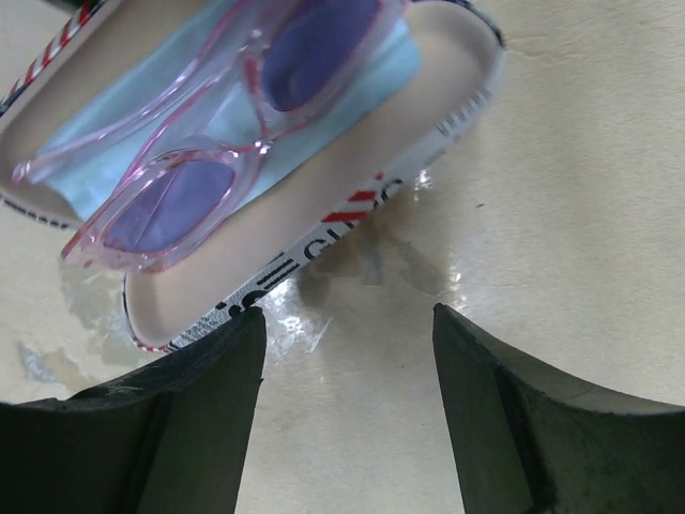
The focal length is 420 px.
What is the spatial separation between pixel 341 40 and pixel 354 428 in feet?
0.539

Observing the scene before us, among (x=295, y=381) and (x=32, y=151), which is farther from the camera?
(x=295, y=381)

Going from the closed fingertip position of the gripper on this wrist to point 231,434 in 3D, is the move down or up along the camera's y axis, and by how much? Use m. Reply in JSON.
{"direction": "down", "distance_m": 0.026}

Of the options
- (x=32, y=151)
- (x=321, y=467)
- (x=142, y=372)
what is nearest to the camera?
(x=142, y=372)

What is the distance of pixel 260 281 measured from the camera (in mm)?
141

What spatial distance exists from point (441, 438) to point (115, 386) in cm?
15.9

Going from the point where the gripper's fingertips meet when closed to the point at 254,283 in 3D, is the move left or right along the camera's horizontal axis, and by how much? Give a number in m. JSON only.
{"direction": "left", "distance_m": 0.031}

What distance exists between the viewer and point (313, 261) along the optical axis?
18.1 centimetres

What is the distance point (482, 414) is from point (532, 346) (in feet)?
0.345

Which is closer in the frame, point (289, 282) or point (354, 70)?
point (354, 70)

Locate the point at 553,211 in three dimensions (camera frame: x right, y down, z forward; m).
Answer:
(0.083, -0.021, 0.171)

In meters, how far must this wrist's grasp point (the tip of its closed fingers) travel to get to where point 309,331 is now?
0.045

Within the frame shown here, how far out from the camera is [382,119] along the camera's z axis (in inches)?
5.82

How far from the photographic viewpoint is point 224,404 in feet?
0.335

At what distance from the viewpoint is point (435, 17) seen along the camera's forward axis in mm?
151

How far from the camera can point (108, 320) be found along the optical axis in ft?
0.634

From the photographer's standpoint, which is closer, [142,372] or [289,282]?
[142,372]

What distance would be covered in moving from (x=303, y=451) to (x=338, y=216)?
127 millimetres

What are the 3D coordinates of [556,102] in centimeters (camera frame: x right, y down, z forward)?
(7.9, -6.2, 16.1)

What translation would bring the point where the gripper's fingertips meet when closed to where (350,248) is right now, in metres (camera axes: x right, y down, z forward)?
(0.001, -0.024, 0.030)

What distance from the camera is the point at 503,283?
0.179 m

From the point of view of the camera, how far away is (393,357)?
0.622 ft

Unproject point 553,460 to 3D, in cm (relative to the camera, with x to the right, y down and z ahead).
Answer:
(3.0, 2.9, 6.1)

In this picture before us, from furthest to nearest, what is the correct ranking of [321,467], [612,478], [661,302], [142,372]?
[321,467] > [661,302] > [142,372] > [612,478]

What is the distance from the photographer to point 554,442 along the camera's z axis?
0.197 ft

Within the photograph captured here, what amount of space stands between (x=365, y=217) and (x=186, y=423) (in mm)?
114
